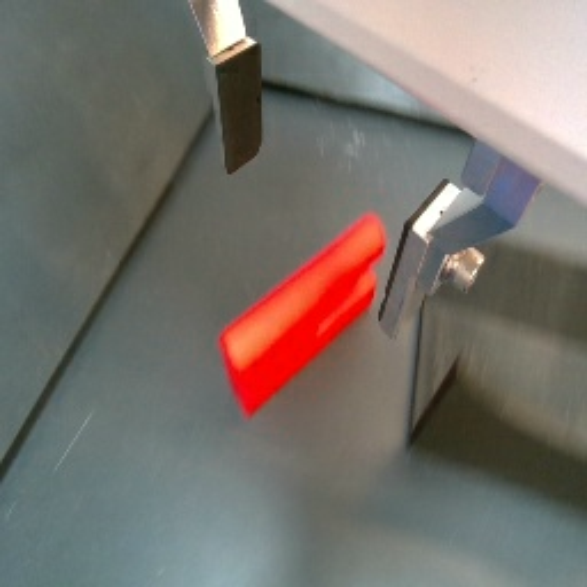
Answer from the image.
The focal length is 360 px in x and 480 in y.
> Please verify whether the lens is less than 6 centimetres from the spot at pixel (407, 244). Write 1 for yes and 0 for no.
0
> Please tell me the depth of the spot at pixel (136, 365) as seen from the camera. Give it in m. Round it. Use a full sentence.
The distance from the camera to the spot at pixel (136, 365) is 0.23 metres.
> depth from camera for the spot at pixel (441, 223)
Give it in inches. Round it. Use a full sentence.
The depth of the spot at pixel (441, 223) is 4 inches.
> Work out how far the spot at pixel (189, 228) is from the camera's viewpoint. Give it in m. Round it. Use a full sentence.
Measured from the camera, the spot at pixel (189, 228) is 0.28 metres away.
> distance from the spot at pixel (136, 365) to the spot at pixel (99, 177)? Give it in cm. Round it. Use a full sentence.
In the real scene, the spot at pixel (136, 365) and the spot at pixel (99, 177) are separated by 10 centimetres, point to point.
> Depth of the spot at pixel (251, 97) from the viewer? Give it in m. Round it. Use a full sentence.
From where the picture was taken, the spot at pixel (251, 97) is about 0.16 metres away.
